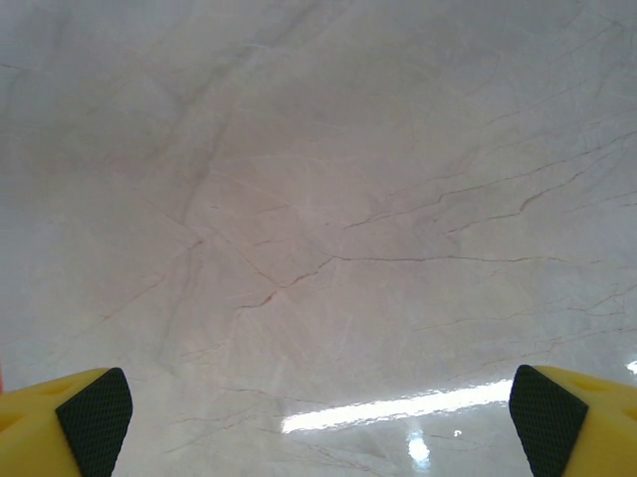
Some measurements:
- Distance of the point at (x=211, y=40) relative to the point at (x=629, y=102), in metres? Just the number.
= 0.202
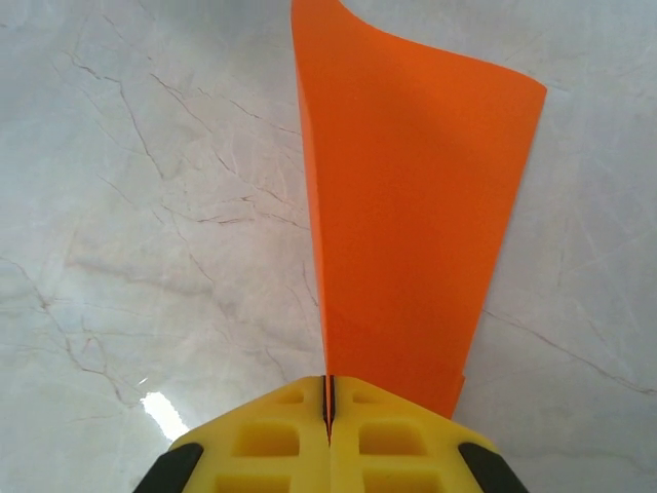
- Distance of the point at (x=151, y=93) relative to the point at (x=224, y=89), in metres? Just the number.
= 0.035
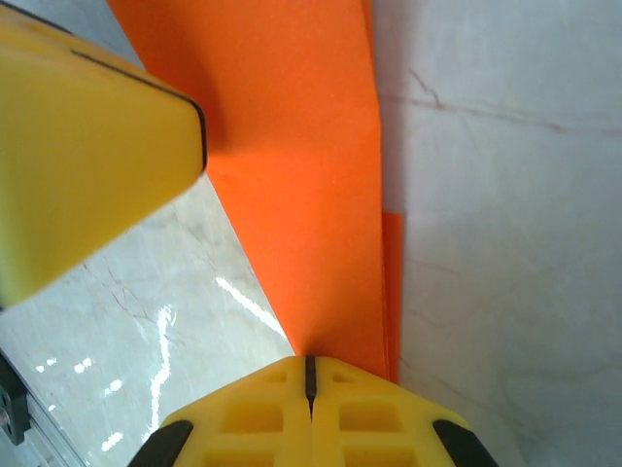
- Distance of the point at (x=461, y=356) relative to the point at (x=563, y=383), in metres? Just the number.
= 0.016
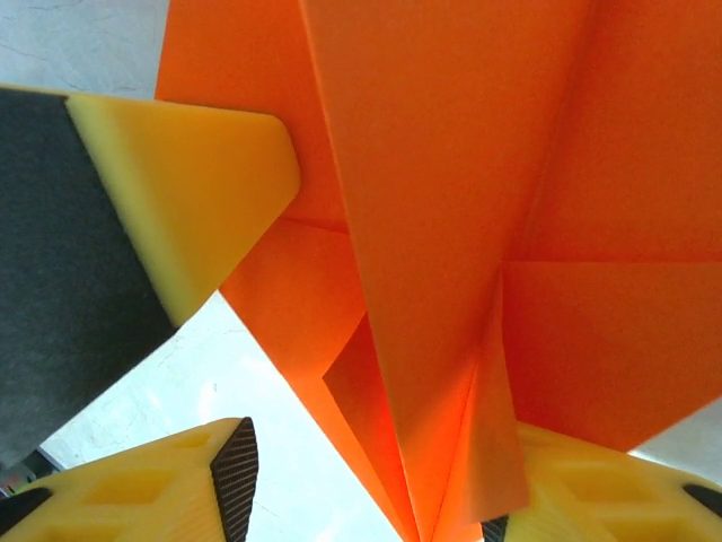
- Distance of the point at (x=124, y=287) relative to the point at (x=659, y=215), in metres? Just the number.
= 0.087
